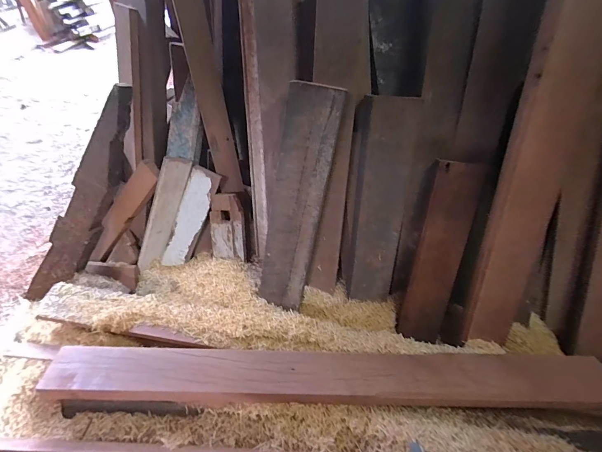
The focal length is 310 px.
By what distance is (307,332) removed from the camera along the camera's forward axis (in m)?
1.013

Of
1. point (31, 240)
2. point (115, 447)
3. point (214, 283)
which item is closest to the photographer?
point (115, 447)

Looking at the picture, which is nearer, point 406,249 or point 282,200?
point 282,200

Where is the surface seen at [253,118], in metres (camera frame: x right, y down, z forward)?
(-0.159, -0.360, 1.049)

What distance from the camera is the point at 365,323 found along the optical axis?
1105 millimetres

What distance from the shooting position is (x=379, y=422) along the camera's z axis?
2.749 feet

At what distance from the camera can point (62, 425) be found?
0.982 m

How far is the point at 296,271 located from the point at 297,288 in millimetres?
66

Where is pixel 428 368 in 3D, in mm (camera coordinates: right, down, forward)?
(370, 412, 904)

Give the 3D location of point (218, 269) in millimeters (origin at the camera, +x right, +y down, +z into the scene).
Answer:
(-321, 171, 1212)

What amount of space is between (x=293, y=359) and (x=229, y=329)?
0.819 feet

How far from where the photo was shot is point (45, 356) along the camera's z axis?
101.0 cm

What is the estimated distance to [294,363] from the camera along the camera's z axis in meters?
0.899

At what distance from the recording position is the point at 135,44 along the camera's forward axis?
1.017m

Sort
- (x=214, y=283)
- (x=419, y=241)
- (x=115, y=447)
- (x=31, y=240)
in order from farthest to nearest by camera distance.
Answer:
(x=31, y=240) > (x=214, y=283) > (x=419, y=241) > (x=115, y=447)

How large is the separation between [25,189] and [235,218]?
6.149 ft

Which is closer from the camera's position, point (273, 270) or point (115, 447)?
point (115, 447)

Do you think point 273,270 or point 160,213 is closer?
point 273,270

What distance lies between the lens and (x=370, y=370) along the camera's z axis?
0.894 m

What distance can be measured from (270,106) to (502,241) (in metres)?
0.920

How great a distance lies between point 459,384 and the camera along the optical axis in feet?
2.898

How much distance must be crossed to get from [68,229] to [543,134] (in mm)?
1580

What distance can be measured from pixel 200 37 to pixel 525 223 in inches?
47.02
